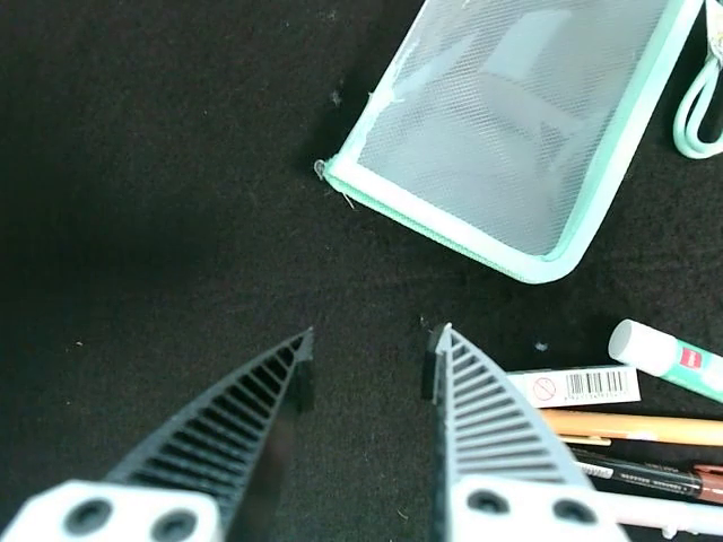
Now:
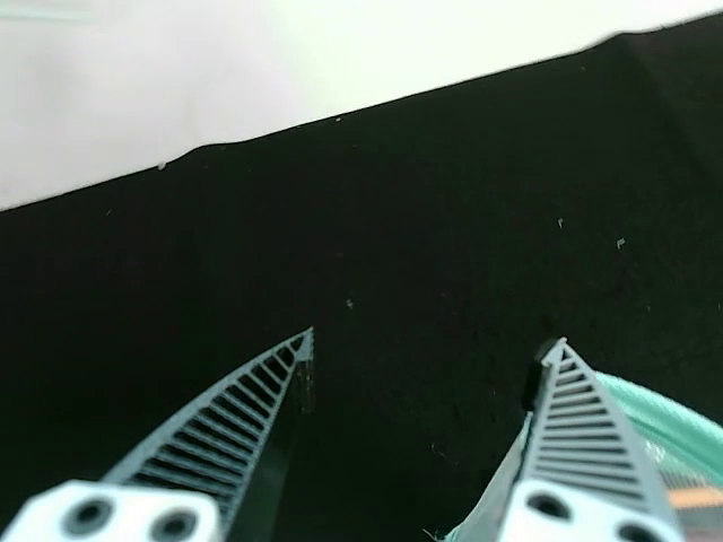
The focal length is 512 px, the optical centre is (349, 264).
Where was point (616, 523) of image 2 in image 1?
on the gripper
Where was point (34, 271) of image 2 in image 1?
out of view
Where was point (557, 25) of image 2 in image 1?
out of view
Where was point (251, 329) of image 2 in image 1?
[186, 102]
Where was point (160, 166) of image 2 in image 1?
out of view
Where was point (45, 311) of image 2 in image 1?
out of view
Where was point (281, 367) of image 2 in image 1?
on the gripper
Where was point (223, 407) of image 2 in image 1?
on the gripper
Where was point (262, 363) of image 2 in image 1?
on the gripper
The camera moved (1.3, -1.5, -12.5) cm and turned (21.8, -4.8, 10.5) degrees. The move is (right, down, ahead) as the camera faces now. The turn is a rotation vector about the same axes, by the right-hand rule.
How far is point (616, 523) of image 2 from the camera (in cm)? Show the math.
Match in image 1: it moves with the camera, so can't triangulate
Depth by eye ≈ 7.1 cm
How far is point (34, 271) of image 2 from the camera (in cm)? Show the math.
Match in image 1: out of view, so can't triangulate
Depth by eye ≈ 43.3 cm
